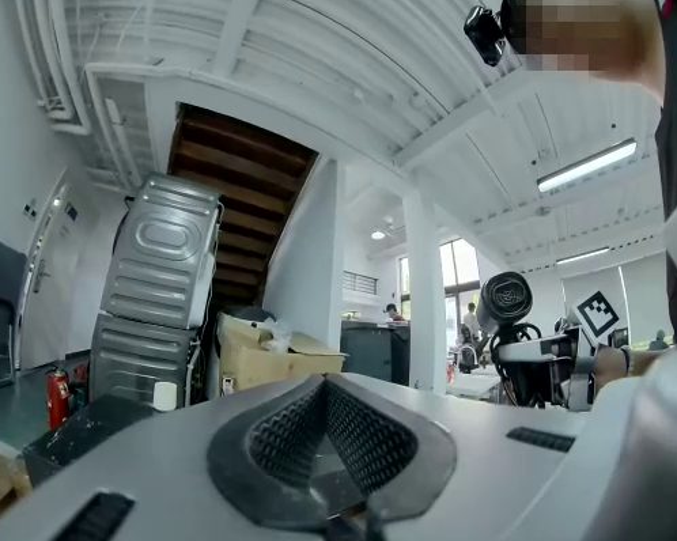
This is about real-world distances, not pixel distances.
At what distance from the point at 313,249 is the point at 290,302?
1.884 ft

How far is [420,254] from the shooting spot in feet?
6.128

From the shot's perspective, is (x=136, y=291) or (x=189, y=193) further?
(x=189, y=193)

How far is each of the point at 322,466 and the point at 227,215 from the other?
2.164 m

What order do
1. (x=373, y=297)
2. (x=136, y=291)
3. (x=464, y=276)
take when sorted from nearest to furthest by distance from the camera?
1. (x=136, y=291)
2. (x=373, y=297)
3. (x=464, y=276)

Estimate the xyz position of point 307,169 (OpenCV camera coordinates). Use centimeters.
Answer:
(-27.9, -97.5, 184.1)

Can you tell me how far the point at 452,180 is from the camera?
2.184 meters

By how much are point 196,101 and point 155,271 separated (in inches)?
49.76

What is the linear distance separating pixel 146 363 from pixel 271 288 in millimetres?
1918

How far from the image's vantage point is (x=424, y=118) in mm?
1511

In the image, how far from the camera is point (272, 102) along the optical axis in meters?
1.170

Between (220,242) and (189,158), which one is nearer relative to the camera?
(189,158)

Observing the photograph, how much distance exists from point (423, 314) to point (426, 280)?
0.299 m

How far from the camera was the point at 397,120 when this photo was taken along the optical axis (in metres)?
1.553

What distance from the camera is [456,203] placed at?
2573mm

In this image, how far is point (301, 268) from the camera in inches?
74.24

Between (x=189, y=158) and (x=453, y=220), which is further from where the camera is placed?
(x=453, y=220)

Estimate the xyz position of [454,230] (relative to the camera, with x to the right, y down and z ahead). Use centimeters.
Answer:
(164.9, -57.0, 272.2)

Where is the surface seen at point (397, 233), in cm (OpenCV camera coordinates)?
(118.4, -74.7, 403.0)

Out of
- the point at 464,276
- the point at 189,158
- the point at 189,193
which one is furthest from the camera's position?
the point at 464,276

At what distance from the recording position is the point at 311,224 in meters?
1.888

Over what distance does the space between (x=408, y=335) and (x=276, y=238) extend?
68.87 inches

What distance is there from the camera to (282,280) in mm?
2274
